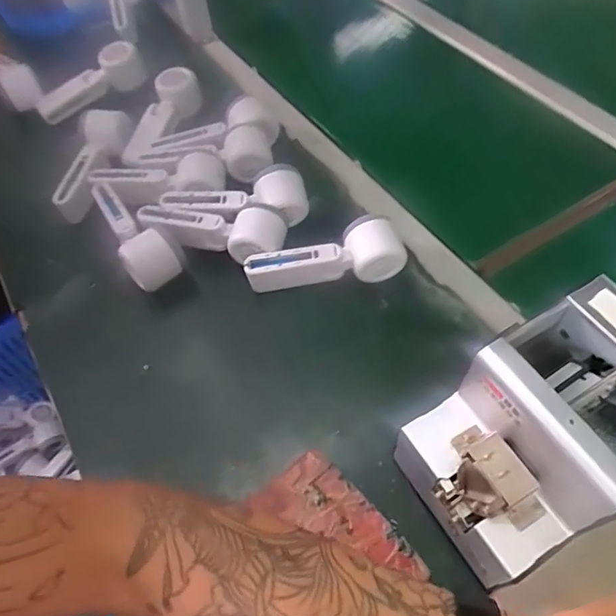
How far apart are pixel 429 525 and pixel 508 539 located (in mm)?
90

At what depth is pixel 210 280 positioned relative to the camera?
0.58m

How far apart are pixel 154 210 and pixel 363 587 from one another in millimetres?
448

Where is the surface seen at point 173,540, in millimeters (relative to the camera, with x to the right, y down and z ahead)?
(-75, 131, 282)

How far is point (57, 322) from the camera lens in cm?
56.1

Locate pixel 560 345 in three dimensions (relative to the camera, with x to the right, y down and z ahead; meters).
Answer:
(0.199, 0.030, 0.395)

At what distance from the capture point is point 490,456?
34.9cm

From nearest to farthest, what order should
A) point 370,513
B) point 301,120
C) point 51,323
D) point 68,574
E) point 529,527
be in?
point 68,574, point 529,527, point 370,513, point 51,323, point 301,120

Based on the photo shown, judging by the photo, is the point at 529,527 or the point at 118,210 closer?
the point at 529,527

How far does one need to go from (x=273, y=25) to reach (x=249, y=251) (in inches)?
26.54

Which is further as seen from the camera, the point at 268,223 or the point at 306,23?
the point at 306,23

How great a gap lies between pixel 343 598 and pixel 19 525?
0.18 meters

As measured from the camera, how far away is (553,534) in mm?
337

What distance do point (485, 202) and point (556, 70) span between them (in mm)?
751

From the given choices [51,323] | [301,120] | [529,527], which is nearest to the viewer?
[529,527]

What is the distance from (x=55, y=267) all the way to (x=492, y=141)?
94.2 cm

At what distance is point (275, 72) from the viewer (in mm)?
1171

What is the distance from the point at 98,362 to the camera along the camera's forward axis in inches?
21.96

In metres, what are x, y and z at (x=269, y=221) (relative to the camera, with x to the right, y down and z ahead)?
(-0.043, -0.096, 0.559)

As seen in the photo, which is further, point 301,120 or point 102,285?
point 301,120

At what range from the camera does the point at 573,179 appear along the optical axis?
3.327 ft

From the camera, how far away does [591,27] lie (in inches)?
52.24

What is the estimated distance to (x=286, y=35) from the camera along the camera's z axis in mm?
1061
